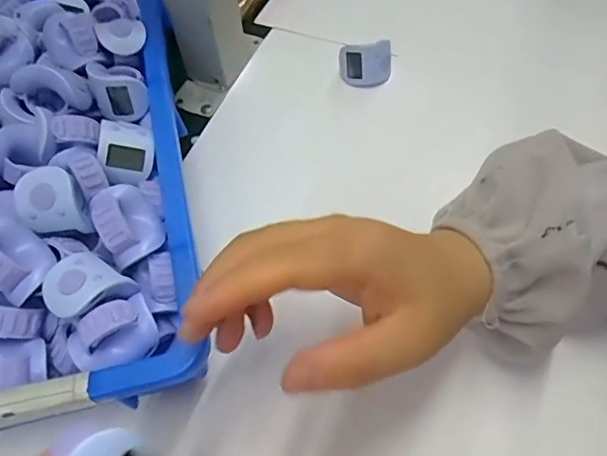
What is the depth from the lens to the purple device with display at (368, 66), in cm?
42.2
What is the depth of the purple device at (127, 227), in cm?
28.0
